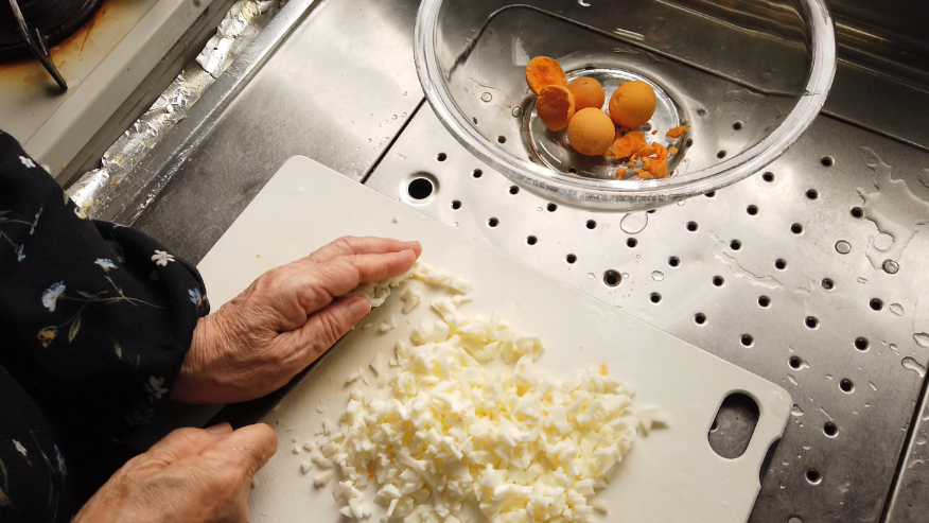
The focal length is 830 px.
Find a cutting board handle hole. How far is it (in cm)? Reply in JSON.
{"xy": [734, 425], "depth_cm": 60.3}
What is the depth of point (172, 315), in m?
0.566
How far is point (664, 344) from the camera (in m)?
0.615
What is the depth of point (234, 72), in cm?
74.2
